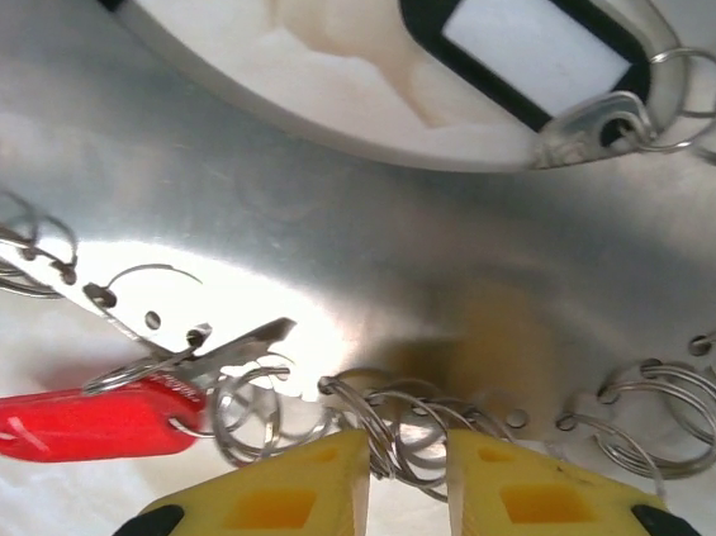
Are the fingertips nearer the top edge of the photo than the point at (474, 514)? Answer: Yep
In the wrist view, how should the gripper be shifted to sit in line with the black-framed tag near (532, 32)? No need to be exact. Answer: Right 2 centimetres, up 7 centimetres
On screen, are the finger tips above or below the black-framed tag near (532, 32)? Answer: Below
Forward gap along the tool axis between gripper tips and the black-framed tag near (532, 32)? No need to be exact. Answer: 3 centimetres
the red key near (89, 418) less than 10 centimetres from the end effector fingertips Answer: Yep
